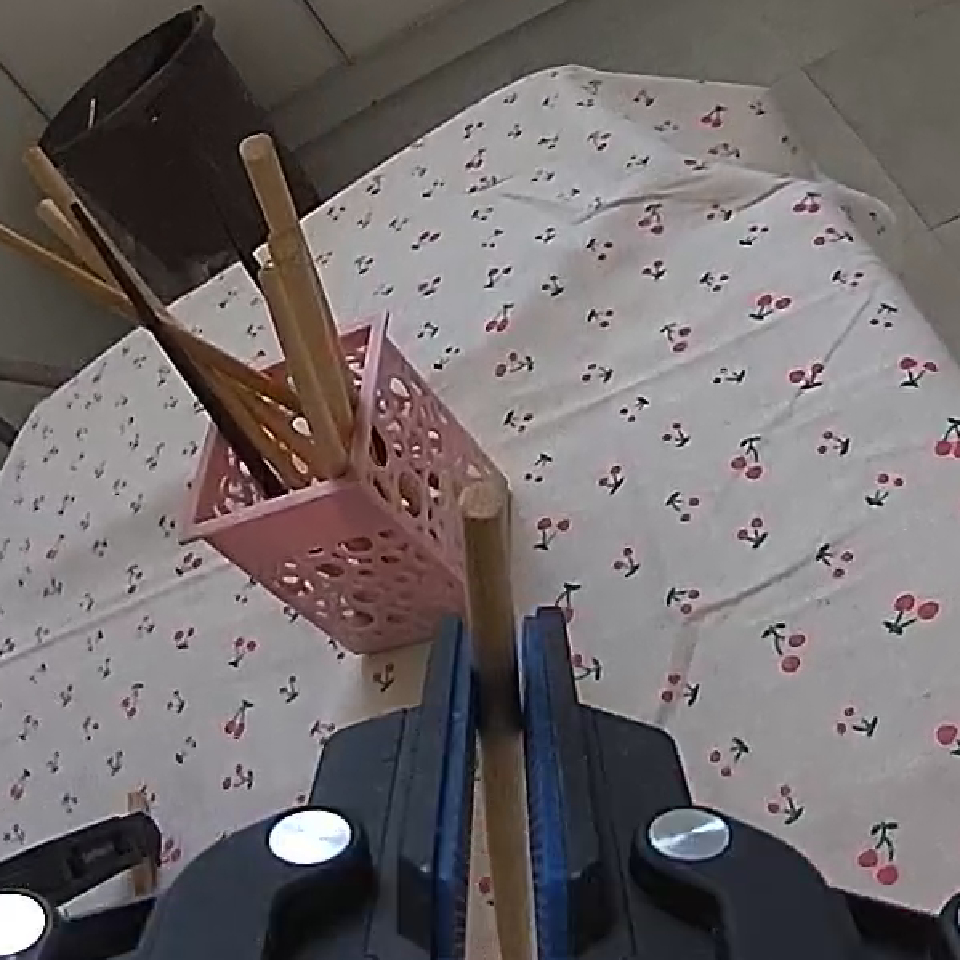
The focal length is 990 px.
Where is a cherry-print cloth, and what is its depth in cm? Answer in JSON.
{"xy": [797, 542], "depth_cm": 32.1}
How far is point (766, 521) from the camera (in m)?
0.33
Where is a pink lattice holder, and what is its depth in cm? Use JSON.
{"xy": [359, 548], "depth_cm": 32.6}
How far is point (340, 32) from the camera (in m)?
1.23
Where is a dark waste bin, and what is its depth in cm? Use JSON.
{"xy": [146, 137], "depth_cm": 99.3}
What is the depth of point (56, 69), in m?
1.19
